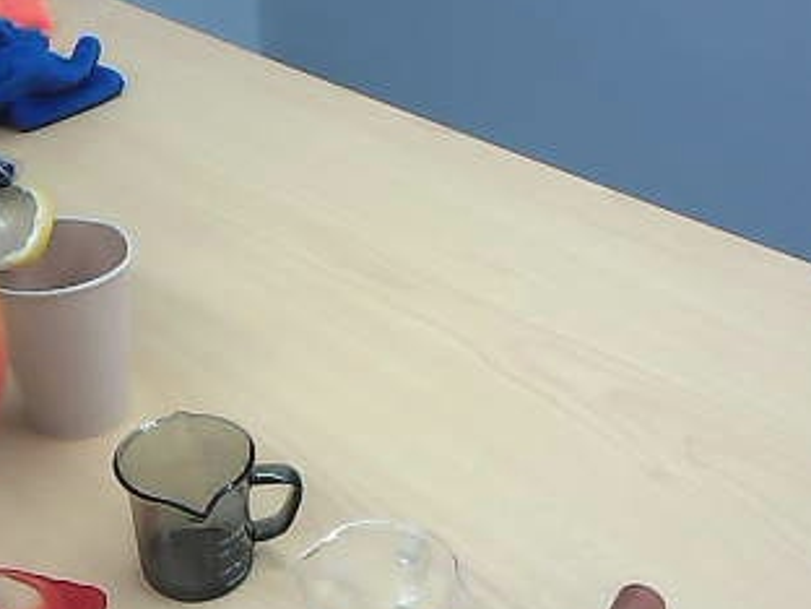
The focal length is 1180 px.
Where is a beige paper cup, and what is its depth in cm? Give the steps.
Position in the image: (61, 326)
Endpoints: (53, 435), (69, 217)
Size in pixels = sqrt((69 - 53)**2 + (435 - 217)**2) = 219 px
Physical size ~ 11.0 cm
Depth = focal length * physical size / size in pixels = 1180 * 11.0 / 219 = 59.3 cm
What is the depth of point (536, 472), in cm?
57.5
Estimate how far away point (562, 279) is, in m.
0.717
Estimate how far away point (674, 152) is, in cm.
186.4
